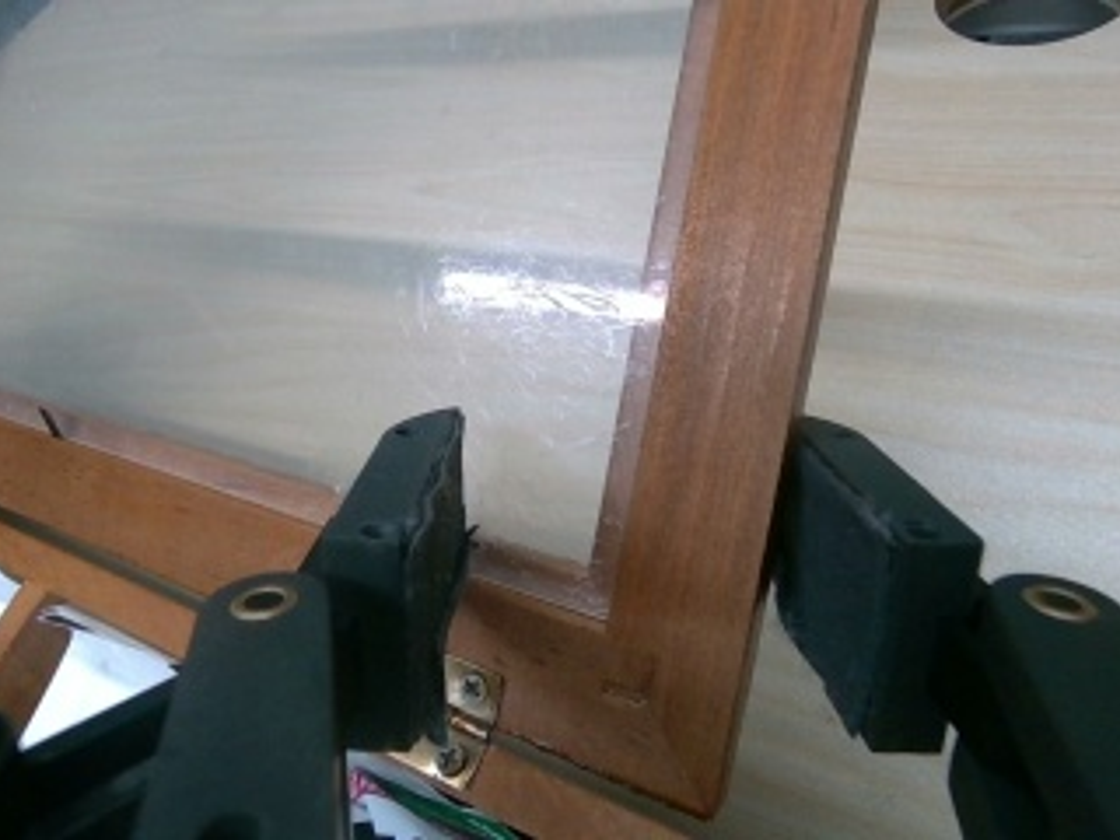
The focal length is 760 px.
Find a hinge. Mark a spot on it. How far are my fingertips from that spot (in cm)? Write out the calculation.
Where the fingertips would meet: pixel (611, 478), depth ≈ 11.2 cm
Hinge: pixel (446, 761), depth ≈ 8.7 cm
Forward = object depth − fingertip depth = 8.7 − 11.2 = -2.5 cm
Right of the fingertips ≈ -2.1 cm
Down from the fingertips ≈ 3.1 cm
Total distance = √(forward² + right² + down²) = √((-2.5)² + (-2.1)² + 3.1²) = 4.5 cm
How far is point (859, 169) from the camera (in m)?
0.20
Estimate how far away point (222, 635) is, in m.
0.06
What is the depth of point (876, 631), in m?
0.07
